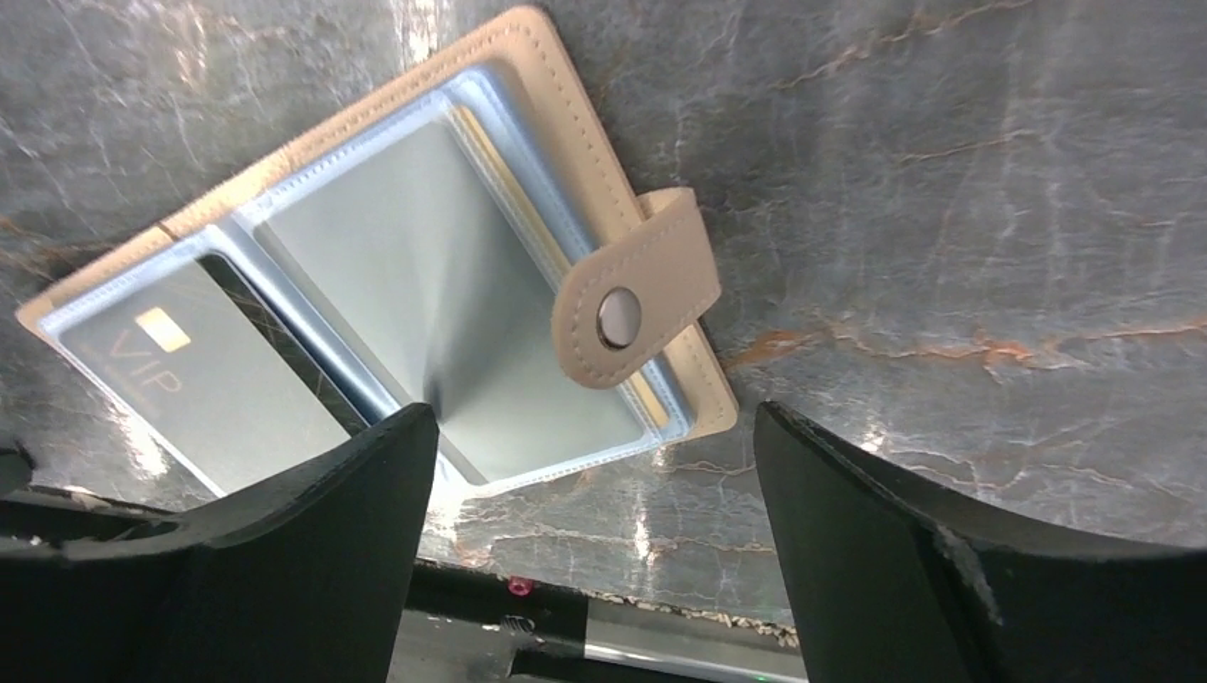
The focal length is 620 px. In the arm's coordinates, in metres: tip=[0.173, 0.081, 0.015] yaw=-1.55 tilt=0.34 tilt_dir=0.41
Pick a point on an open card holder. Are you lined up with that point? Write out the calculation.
Open card holder: at (429, 256)
Going straight down, the gripper lands at: (597, 406)
Error right in the picture ≈ -0.035 m
Error up in the picture ≈ 0.041 m
Picture right, in the arm's axes = (cos(yaw), sin(yaw)) = (cos(-1.55), sin(-1.55)) = (0.021, -1.000)
Picture up, in the arm's axes = (-sin(yaw), cos(yaw)) = (1.000, 0.021)
Move = error right × picture right + error up × picture up = -0.035 × (0.021, -1.000) + 0.041 × (1.000, 0.021) = (0.040, 0.036) m
New position = tip + move = (0.173, 0.081) + (0.040, 0.036) = (0.213, 0.117) m
Length of the move = √(0.040² + 0.036²) = 0.054 m
Lined up (within 0.02 m)? 0.054 ≥ 0.02, so no
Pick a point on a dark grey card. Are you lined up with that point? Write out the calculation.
Dark grey card: at (199, 376)
Going straight down, the gripper lands at: (597, 406)
Error right in the picture ≈ -0.103 m
Error up in the picture ≈ 0.004 m
Picture right, in the arm's axes = (cos(yaw), sin(yaw)) = (cos(-1.55), sin(-1.55)) = (0.021, -1.000)
Picture up, in the arm's axes = (-sin(yaw), cos(yaw)) = (1.000, 0.021)
Move = error right × picture right + error up × picture up = -0.103 × (0.021, -1.000) + 0.004 × (1.000, 0.021) = (0.002, 0.103) m
New position = tip + move = (0.173, 0.081) + (0.002, 0.103) = (0.175, 0.184) m
Length of the move = √(0.002² + 0.103²) = 0.103 m
Lined up (within 0.02 m)? 0.103 ≥ 0.02, so no
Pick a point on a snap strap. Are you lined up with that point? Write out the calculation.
Snap strap: at (628, 292)
Going straight down, the gripper lands at: (597, 406)
Error right in the picture ≈ 0.009 m
Error up in the picture ≈ 0.045 m
Picture right, in the arm's axes = (cos(yaw), sin(yaw)) = (cos(-1.55), sin(-1.55)) = (0.021, -1.000)
Picture up, in the arm's axes = (-sin(yaw), cos(yaw)) = (1.000, 0.021)
Move = error right × picture right + error up × picture up = 0.009 × (0.021, -1.000) + 0.045 × (1.000, 0.021) = (0.045, -0.008) m
New position = tip + move = (0.173, 0.081) + (0.045, -0.008) = (0.218, 0.073) m
Length of the move = √(0.045² + (-0.008)²) = 0.046 m
Lined up (within 0.02 m)? 0.046 ≥ 0.02, so no
